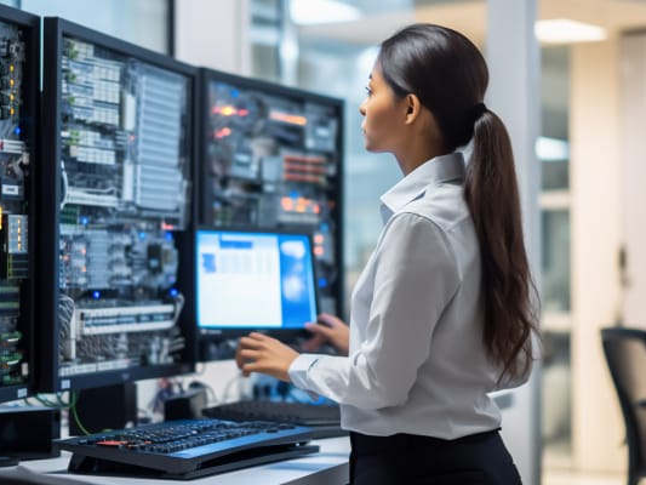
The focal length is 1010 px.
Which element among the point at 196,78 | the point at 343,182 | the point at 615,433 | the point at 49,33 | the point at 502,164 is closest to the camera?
the point at 502,164

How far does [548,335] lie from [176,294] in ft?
14.1

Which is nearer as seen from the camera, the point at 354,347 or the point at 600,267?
the point at 354,347

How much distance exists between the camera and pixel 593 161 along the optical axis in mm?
6316

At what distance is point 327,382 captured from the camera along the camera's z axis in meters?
1.75

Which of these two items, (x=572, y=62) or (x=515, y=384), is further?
(x=572, y=62)

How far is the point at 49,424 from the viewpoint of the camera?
203 centimetres

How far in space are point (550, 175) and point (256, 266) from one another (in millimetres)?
4208

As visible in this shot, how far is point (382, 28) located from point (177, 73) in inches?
83.0

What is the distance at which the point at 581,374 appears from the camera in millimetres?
6288

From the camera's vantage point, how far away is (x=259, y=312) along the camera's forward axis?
2571 millimetres

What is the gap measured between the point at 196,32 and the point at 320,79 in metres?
1.21

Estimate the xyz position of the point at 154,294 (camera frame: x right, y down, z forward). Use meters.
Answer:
(-0.41, 0.13, 2.45)

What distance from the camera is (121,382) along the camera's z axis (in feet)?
7.41

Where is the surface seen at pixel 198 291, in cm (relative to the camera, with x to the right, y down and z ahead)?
(-31, 12, 247)

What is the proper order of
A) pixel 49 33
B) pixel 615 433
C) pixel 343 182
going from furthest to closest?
1. pixel 615 433
2. pixel 343 182
3. pixel 49 33

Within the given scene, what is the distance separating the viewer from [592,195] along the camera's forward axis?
6.32 m

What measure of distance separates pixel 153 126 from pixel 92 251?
391 millimetres

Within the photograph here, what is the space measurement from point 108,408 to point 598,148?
468 centimetres

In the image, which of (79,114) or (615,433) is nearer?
(79,114)

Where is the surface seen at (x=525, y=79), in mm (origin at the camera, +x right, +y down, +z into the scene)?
(707, -569, 3536)

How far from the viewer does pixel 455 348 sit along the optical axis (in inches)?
65.8

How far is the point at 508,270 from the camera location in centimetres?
171
